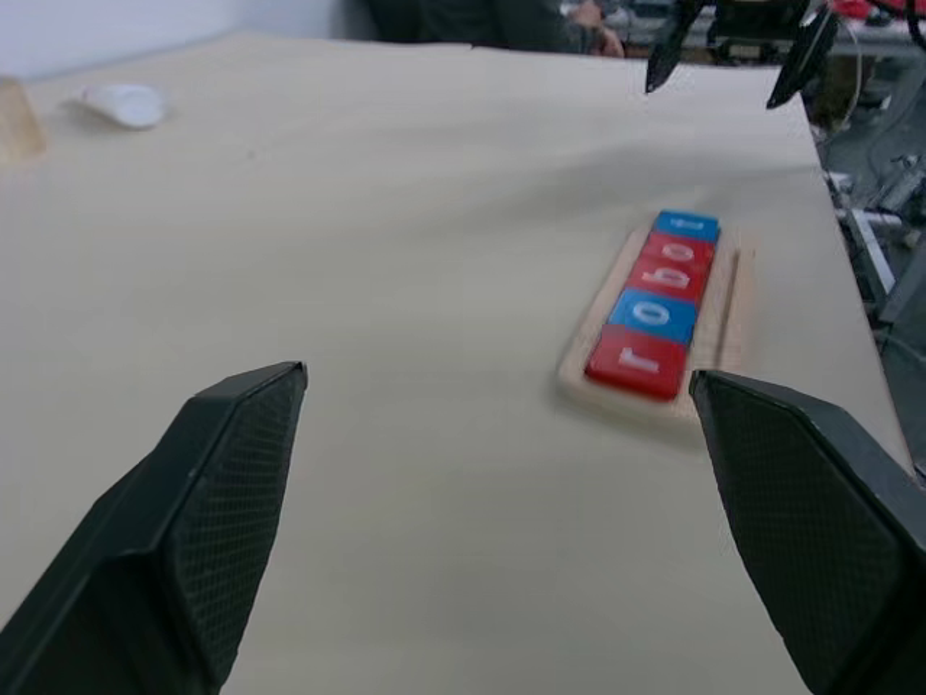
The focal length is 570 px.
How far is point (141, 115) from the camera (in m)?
0.45
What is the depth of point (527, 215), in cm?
31.3
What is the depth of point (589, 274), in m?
0.27
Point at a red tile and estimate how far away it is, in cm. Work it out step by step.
Pixel: (631, 361)
Endpoints: (593, 350), (683, 374)
Size in the image = sqrt((683 - 593)^2 + (374 - 350)^2) = 93 px
Actual size: about 3.1 cm
Depth = focal length * actual size / size in the image = 570 * 3.1 / 93 = 19.0 cm
